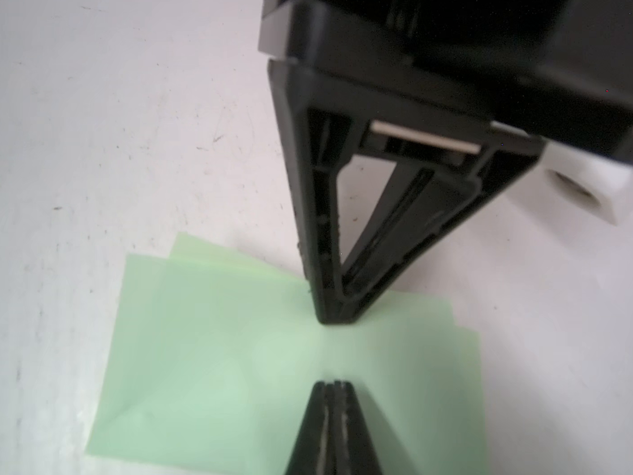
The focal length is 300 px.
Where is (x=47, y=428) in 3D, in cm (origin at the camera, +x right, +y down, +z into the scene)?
(-7.6, 5.0, 9.0)

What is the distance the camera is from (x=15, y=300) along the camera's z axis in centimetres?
10.5

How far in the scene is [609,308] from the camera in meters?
0.129

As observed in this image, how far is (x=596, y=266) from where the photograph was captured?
140 millimetres

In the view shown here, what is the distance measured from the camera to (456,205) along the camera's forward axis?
0.081 m

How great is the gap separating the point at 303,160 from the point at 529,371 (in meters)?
0.113

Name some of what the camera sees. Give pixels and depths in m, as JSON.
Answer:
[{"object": "pale green square paper", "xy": [266, 378], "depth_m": 0.102}]

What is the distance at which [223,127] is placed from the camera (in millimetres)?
156

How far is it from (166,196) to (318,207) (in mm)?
83

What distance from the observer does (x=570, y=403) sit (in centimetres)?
10.8

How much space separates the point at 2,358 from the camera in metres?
0.097

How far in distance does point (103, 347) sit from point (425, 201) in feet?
0.361

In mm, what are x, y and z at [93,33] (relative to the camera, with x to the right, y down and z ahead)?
(-137, -117, 186)

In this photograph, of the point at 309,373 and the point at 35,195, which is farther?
the point at 35,195

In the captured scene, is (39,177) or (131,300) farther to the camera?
(39,177)

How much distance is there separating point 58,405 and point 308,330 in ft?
0.252

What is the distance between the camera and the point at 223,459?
0.090m

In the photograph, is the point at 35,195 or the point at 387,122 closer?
the point at 387,122
